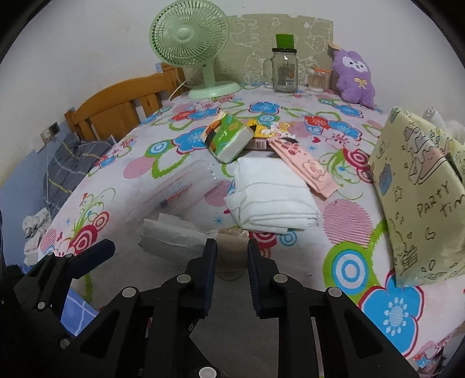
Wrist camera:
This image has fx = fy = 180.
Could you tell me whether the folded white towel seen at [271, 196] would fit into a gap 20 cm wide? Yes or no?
Yes.

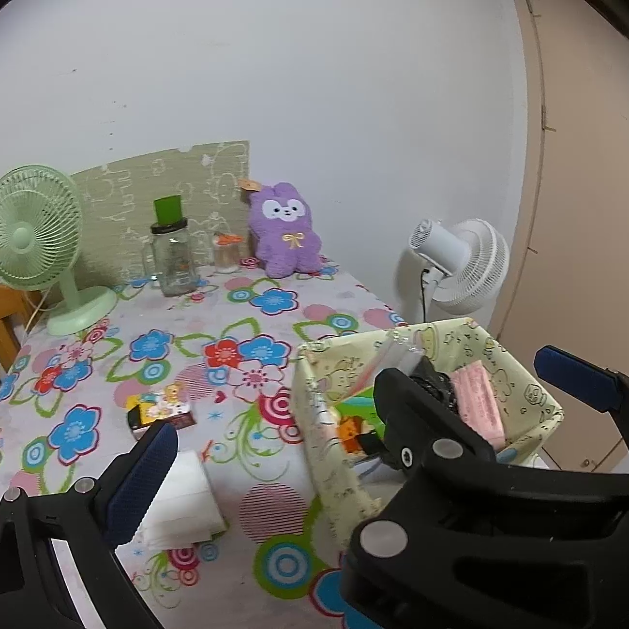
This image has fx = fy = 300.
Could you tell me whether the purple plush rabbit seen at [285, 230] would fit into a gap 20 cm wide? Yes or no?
Yes.

